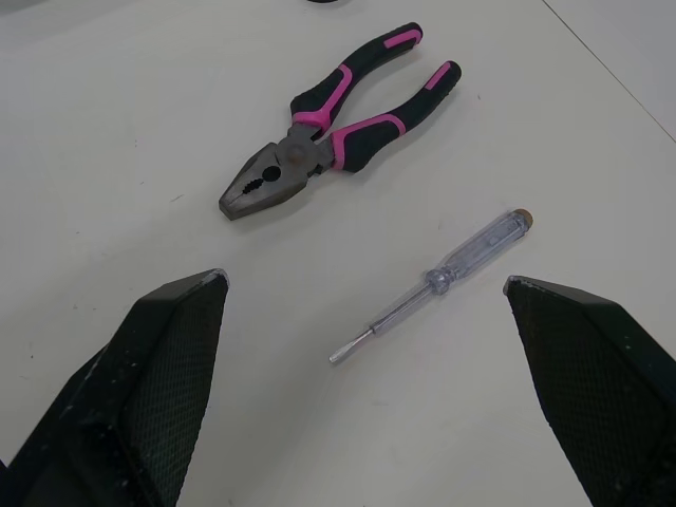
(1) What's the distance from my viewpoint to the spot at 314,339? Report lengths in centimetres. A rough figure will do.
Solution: 19
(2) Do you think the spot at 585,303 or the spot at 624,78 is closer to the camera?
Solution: spot at 585,303
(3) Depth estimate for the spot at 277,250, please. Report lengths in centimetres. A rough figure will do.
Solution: 19
